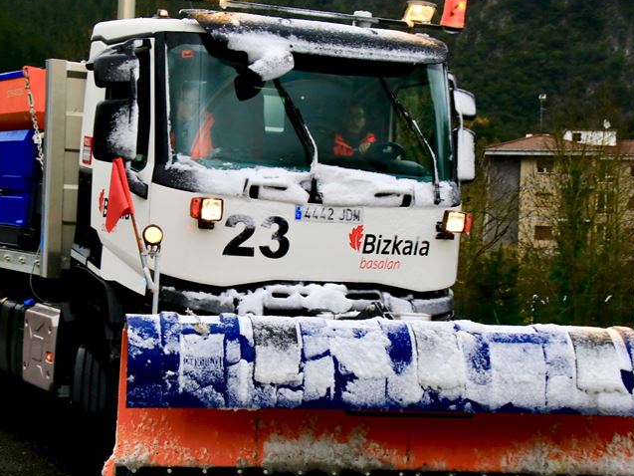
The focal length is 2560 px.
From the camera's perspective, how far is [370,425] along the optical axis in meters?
12.0

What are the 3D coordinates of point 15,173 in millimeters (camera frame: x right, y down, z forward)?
(-2202, -469, 18703)

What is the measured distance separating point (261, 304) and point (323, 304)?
0.41 meters

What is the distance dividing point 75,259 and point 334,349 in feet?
19.4

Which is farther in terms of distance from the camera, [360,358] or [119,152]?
[119,152]

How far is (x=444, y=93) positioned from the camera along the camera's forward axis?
15898 millimetres

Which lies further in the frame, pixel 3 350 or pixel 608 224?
pixel 608 224

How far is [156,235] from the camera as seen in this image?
41.0 feet

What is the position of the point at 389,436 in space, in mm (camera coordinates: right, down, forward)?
(342, 934, 12027)

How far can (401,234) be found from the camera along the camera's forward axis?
49.4 feet

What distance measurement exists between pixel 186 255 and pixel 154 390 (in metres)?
3.30

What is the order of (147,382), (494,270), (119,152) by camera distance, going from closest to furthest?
(147,382) → (119,152) → (494,270)

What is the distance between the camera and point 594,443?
39.8 feet

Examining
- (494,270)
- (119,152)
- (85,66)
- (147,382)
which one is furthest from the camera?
(494,270)

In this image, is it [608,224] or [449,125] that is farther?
[608,224]

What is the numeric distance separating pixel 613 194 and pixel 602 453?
220 ft

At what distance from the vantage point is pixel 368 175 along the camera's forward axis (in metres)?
14.9

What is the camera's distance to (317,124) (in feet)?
49.1

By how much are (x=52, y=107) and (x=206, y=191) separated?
11.4ft

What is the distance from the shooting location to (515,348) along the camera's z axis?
37.7ft

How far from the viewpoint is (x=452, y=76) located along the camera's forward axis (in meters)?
16.3

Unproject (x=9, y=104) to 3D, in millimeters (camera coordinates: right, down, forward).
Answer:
(-2259, -983, 18814)

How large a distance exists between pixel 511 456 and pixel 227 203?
9.06 feet
